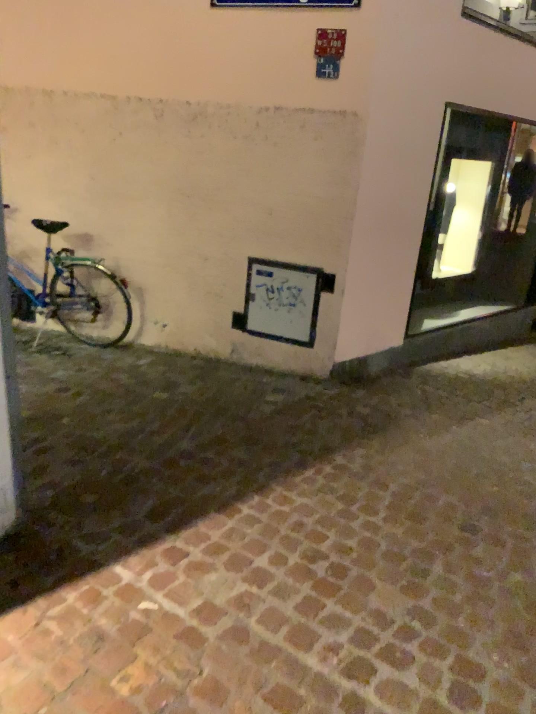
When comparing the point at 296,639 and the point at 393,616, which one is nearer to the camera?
the point at 296,639

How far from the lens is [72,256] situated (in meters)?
4.46

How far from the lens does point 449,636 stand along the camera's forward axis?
6.06 ft

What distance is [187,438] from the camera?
3.03m

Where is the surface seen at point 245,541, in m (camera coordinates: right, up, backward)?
(-0.08, -0.72, -2.22)

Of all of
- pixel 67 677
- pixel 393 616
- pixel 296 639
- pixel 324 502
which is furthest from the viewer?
pixel 324 502

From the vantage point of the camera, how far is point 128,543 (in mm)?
2135

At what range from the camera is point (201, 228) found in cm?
410

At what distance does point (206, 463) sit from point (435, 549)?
3.54 ft

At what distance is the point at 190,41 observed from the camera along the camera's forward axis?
3771mm

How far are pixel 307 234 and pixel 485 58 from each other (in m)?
1.73

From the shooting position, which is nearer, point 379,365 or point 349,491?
point 349,491

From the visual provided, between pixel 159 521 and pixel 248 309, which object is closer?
pixel 159 521

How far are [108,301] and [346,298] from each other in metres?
1.84

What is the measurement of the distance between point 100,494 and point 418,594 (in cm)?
130

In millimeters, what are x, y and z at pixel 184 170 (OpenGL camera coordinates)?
(-560, 1213, -4031)

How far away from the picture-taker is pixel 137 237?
4324 mm

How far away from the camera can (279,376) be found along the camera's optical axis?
161 inches

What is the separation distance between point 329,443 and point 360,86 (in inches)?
80.0

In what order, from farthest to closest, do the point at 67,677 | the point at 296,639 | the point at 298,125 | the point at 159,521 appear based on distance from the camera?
the point at 298,125 > the point at 159,521 > the point at 296,639 > the point at 67,677

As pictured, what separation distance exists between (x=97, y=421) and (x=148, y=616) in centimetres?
155

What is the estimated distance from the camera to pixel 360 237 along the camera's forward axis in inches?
148

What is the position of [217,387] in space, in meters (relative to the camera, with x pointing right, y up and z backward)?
(-0.31, -0.25, -3.79)
